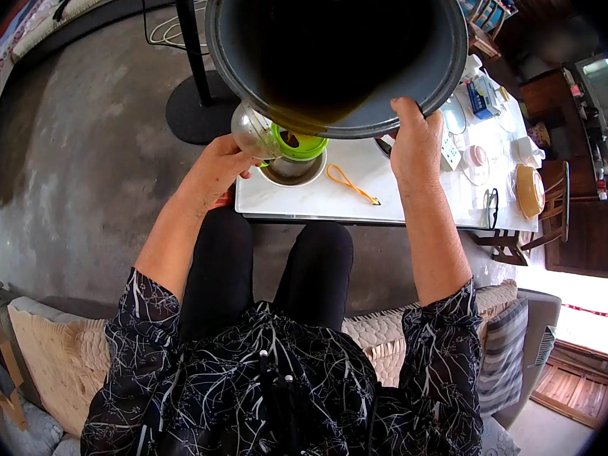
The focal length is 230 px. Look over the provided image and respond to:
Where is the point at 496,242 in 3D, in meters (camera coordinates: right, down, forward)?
(1.232, 0.086, 1.120)

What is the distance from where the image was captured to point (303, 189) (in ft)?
1.502

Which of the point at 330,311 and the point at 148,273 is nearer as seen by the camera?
the point at 148,273

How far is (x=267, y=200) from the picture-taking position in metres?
0.440

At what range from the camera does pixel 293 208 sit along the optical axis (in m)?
0.451

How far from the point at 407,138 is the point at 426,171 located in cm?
3.8

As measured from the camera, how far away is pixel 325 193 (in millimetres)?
467

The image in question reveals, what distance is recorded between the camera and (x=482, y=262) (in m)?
1.191

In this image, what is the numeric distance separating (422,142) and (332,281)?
0.330m

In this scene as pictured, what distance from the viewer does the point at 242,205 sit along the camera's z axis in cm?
43.0

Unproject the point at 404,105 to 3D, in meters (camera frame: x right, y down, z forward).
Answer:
(0.101, -0.122, 0.195)

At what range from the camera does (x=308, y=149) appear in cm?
29.3

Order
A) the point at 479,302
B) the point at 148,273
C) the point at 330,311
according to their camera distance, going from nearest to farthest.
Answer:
the point at 148,273
the point at 330,311
the point at 479,302

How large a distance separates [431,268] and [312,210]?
0.870ft

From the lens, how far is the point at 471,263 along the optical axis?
1175 mm

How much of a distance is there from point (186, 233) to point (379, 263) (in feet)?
2.912

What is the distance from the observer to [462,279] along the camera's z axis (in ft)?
0.765

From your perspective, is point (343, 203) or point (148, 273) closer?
point (148, 273)

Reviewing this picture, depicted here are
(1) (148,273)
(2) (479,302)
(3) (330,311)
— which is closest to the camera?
(1) (148,273)

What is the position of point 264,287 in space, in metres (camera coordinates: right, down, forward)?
(-0.158, 0.240, 0.914)

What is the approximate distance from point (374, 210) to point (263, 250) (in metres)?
0.529

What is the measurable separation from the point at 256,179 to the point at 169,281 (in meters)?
0.256

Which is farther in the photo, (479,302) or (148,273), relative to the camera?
(479,302)
